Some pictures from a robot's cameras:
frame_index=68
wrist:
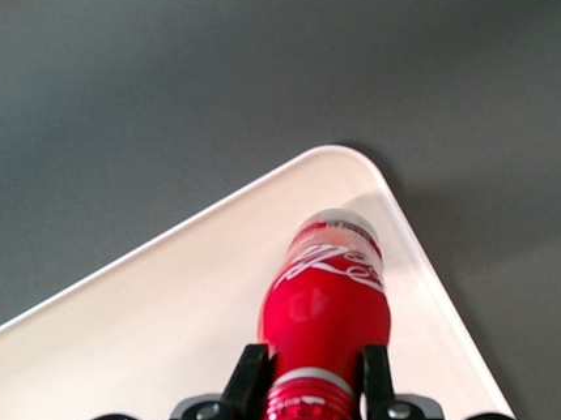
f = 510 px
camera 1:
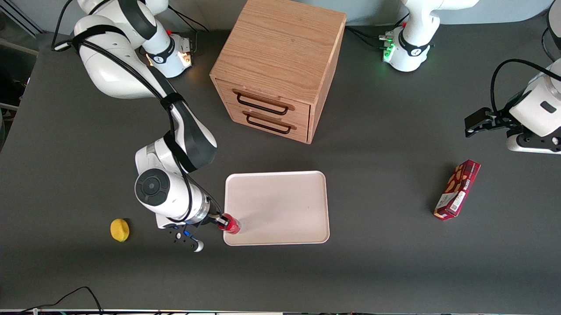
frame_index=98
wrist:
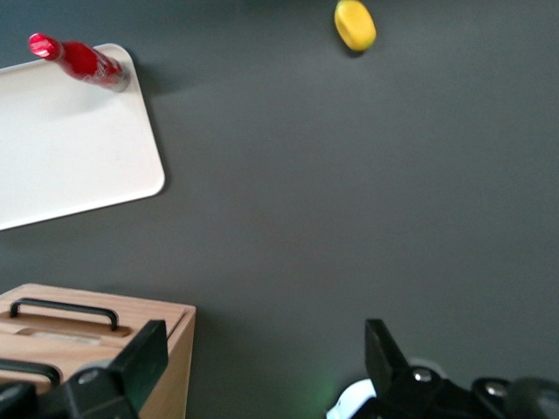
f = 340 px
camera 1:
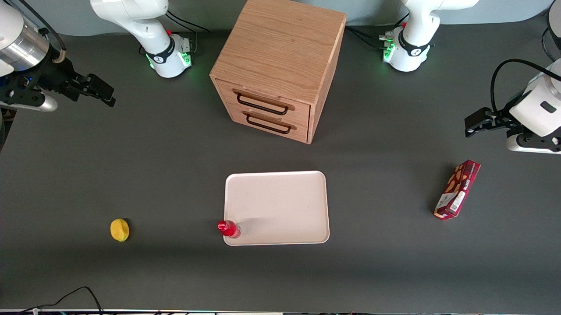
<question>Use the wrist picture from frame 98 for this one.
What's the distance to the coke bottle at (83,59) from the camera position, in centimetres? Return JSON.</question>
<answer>{"value_cm": 44.5}</answer>
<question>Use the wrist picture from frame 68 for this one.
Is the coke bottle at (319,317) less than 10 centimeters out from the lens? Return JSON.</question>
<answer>{"value": false}</answer>
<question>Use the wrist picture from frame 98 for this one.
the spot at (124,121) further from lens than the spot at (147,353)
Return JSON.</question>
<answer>{"value": true}</answer>
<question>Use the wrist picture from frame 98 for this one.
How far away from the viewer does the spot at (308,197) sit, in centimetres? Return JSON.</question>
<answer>{"value_cm": 63.1}</answer>
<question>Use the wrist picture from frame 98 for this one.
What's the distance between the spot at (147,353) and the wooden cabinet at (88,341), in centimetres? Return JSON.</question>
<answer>{"value_cm": 48.2}</answer>
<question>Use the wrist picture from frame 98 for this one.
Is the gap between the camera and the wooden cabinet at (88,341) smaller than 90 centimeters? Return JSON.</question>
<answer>{"value": true}</answer>
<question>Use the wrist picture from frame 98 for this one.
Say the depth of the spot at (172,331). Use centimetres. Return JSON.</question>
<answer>{"value_cm": 57.0}</answer>
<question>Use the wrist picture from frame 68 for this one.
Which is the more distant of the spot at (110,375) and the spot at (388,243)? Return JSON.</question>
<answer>{"value": "spot at (110,375)"}</answer>
